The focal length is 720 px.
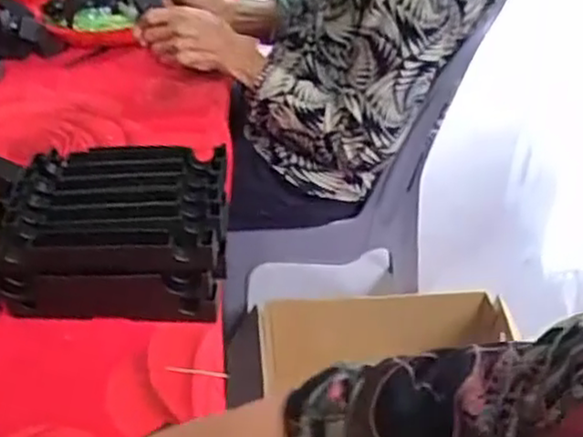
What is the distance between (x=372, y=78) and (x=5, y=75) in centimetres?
56.5

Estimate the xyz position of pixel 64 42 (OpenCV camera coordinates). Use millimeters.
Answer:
(-371, -286, 1175)

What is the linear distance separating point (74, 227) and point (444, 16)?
1.570 ft

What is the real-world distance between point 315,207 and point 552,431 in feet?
2.567

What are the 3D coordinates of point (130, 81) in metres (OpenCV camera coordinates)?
(-0.244, -0.207, 1.096)

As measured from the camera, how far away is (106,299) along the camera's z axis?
644 millimetres

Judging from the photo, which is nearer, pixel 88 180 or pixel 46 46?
pixel 88 180

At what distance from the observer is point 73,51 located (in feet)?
3.893

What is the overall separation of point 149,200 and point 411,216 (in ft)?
1.952

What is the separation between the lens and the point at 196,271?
62.5 centimetres

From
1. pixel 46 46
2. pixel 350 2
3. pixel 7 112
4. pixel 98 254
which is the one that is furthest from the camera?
pixel 46 46

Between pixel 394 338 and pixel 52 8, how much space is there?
796 mm

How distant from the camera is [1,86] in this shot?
1055 millimetres

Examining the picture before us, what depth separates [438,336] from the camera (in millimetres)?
1214

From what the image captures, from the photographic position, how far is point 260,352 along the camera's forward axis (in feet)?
3.816

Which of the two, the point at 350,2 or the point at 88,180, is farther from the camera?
the point at 350,2

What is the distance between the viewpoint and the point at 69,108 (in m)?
0.997

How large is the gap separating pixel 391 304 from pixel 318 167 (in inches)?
11.49

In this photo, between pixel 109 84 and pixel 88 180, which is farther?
pixel 109 84

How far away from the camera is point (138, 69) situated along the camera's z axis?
109.7 centimetres

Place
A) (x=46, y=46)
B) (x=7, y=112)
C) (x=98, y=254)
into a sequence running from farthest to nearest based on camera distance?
(x=46, y=46) → (x=7, y=112) → (x=98, y=254)

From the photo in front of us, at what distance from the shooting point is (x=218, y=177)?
711 mm

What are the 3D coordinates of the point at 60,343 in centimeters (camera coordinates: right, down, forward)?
(-21.3, 11.5, 64.6)
